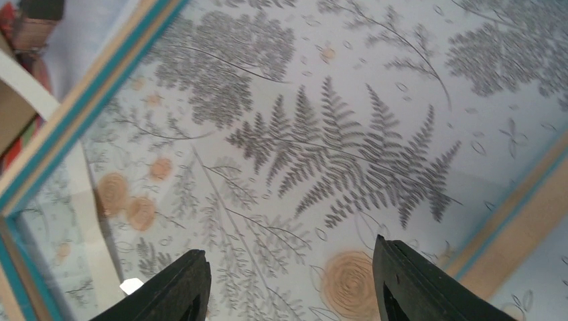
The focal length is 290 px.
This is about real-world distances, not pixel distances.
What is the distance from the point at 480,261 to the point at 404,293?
0.374ft

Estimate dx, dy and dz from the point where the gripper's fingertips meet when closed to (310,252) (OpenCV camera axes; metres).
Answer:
(0.014, 0.023, 0.089)

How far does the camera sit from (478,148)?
0.548 feet

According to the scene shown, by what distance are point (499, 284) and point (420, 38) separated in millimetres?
156

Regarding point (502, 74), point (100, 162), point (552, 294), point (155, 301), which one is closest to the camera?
point (155, 301)

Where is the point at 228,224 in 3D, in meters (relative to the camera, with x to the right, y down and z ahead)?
(-0.041, 0.044, 0.207)

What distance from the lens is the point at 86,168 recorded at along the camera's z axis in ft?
0.875

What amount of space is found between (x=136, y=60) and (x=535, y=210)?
0.329 m

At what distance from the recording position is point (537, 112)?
161 millimetres

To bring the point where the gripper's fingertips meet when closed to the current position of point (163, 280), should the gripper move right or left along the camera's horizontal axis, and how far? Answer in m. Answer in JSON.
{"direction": "left", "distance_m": 0.031}

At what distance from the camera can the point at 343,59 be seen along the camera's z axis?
0.681ft

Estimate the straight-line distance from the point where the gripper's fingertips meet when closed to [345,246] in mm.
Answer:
92

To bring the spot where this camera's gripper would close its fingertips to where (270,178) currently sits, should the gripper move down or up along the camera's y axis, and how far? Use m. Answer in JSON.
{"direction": "up", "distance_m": 0.023}

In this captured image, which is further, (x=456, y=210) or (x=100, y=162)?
(x=100, y=162)

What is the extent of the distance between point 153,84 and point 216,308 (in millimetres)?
199

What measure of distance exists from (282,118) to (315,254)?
0.323ft

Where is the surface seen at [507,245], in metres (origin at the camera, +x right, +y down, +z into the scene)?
(0.119, 0.044, 0.152)

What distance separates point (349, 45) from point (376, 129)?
6.8cm

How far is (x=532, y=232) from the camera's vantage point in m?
0.150

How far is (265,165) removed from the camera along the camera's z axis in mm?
208

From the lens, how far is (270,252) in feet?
0.632

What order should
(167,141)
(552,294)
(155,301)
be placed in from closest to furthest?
1. (155,301)
2. (552,294)
3. (167,141)

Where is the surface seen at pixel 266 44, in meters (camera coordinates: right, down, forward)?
(-0.015, -0.096, 0.232)

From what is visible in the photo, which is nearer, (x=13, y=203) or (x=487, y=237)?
(x=487, y=237)

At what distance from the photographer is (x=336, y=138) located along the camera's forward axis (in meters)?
0.196

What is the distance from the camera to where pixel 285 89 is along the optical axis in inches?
8.55
